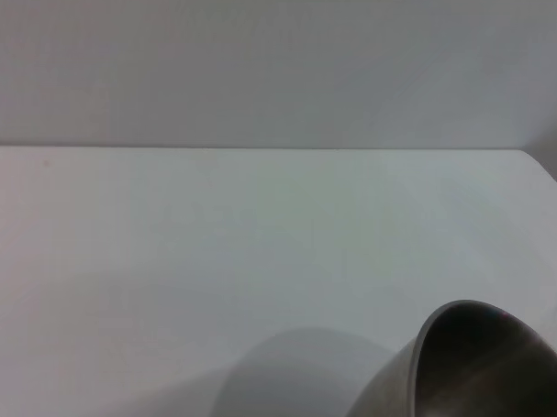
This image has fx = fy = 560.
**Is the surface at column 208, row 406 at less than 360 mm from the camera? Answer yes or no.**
Yes

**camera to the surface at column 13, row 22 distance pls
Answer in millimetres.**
273 mm

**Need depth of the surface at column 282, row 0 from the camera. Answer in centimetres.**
34 cm

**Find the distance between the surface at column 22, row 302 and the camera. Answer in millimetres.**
275 mm

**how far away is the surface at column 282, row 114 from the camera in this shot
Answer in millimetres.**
434 mm

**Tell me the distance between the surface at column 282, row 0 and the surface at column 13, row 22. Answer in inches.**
6 in

